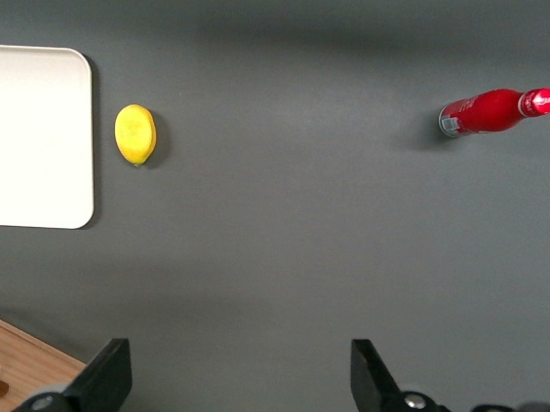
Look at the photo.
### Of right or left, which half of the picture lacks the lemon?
right

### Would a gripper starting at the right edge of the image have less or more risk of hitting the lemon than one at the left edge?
less

